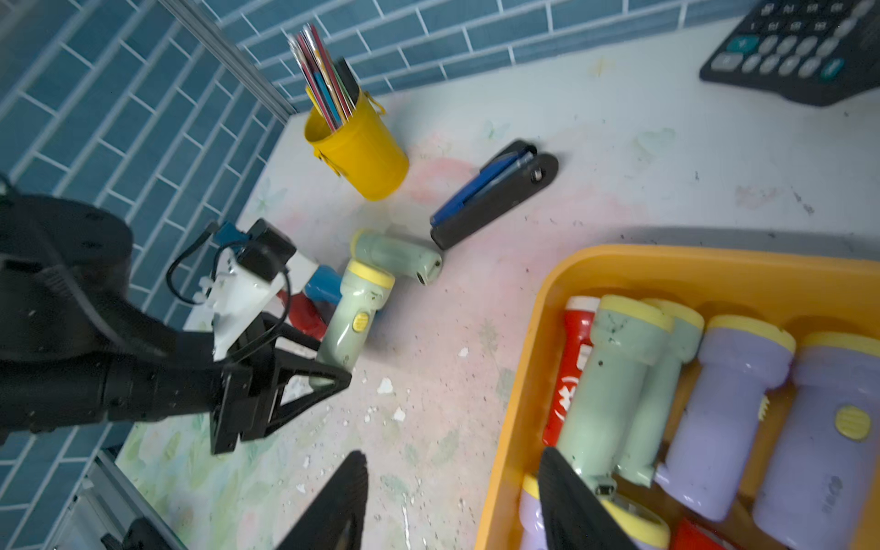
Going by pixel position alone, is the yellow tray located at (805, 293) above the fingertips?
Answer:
Yes.
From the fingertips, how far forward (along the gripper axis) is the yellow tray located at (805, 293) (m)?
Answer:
0.112
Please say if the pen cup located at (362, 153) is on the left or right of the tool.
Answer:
left
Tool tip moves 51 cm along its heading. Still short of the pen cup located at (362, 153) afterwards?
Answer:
No.
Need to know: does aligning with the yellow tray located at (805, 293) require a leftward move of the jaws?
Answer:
No.
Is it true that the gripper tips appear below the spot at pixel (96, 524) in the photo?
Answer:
No.
